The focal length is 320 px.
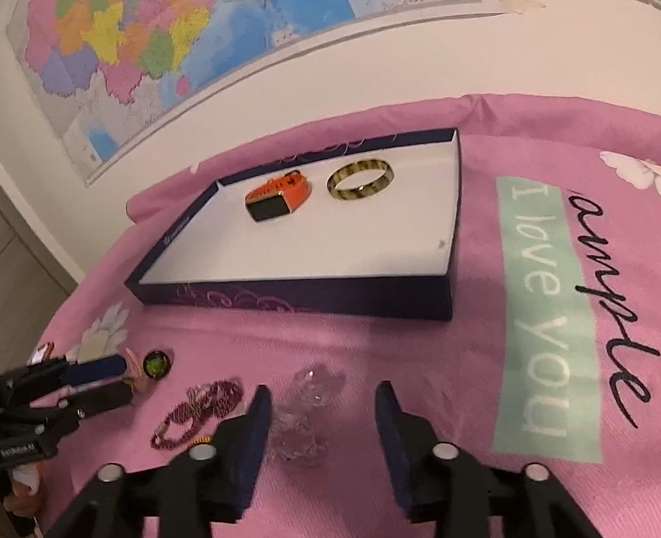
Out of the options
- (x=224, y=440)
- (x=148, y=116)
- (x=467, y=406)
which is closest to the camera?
(x=224, y=440)

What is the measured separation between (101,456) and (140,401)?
0.057 metres

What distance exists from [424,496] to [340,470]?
64mm

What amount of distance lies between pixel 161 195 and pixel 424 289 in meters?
0.567

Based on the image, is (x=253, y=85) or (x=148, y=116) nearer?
(x=253, y=85)

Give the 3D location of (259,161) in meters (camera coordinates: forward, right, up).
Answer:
(0.422, -0.098, 0.154)

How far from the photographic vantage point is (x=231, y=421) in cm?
8.8

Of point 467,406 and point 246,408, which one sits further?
point 246,408

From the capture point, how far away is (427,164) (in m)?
0.270

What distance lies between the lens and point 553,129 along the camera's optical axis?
24.4 centimetres

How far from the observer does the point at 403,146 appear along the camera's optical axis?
0.902 feet

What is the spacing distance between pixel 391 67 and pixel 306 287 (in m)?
0.282

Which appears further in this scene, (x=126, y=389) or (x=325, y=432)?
(x=126, y=389)

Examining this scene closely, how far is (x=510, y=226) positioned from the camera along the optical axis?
0.179 metres

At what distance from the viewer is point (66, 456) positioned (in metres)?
0.166

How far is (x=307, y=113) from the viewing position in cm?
37.5

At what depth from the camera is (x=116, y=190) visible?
2.075 ft

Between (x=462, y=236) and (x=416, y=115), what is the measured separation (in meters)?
0.190

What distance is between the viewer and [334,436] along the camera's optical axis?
12.5cm

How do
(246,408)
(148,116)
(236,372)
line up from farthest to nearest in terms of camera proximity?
(148,116) > (236,372) > (246,408)

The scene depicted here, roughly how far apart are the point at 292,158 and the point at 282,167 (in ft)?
0.059

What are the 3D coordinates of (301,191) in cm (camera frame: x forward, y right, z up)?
(28.9, -2.7, 7.3)

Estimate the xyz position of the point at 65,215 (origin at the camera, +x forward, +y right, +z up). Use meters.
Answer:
(0.841, -0.947, 0.237)
